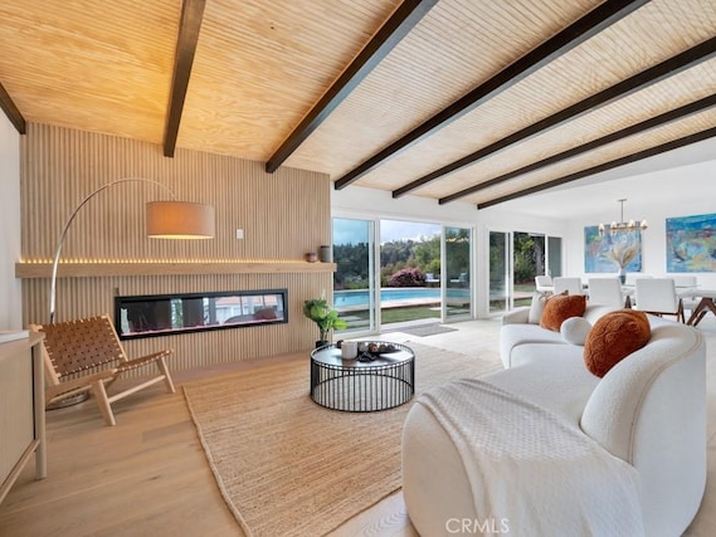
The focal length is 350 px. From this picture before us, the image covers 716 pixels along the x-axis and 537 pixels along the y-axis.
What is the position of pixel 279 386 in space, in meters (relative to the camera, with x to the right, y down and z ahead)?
(-0.75, 1.14, 3.37)

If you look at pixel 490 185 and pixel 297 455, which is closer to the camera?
pixel 297 455

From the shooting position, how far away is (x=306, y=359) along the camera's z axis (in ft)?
14.4

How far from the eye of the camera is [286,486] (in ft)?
6.15

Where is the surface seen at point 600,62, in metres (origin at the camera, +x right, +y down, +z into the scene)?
(2.05, -1.74, 2.85)

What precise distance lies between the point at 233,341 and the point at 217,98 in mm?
2748

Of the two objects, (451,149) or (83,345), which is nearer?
(83,345)

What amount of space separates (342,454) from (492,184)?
5.10 meters

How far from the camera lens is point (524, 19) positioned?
237 centimetres

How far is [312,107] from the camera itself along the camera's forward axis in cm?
346

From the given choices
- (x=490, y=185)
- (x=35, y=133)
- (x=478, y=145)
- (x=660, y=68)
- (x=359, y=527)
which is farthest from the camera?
(x=490, y=185)

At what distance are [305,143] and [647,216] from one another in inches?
324

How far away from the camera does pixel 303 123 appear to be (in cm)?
364

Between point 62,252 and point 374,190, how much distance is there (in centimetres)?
423

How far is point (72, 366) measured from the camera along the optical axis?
3018 millimetres

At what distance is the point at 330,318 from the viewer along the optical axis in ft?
15.2

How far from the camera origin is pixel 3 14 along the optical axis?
86.7 inches

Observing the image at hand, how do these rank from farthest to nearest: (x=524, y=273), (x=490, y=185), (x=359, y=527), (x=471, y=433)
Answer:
(x=524, y=273) > (x=490, y=185) > (x=359, y=527) > (x=471, y=433)

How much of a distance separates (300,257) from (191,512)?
351 centimetres

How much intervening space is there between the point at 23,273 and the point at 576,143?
626cm

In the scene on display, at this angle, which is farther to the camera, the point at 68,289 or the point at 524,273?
the point at 524,273

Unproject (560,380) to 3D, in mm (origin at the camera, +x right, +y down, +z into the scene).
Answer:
(1187, 654, 1982)

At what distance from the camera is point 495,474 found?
1120 mm
